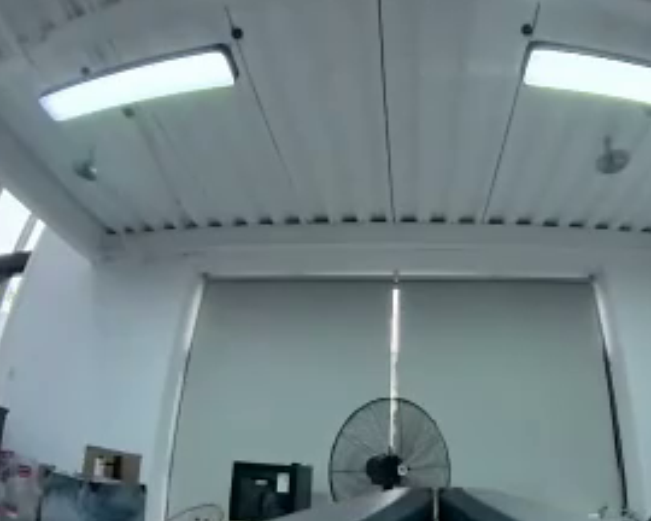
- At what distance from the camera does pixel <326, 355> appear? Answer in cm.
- 281 cm
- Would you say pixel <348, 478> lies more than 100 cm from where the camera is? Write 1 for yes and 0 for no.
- 1
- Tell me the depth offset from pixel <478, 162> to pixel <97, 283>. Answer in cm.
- 125 cm
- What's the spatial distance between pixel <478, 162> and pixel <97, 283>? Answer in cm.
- 358 cm
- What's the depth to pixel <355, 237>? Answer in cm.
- 296 cm
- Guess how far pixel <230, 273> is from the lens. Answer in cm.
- 330 cm
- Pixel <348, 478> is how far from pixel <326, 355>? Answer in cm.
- 117 cm
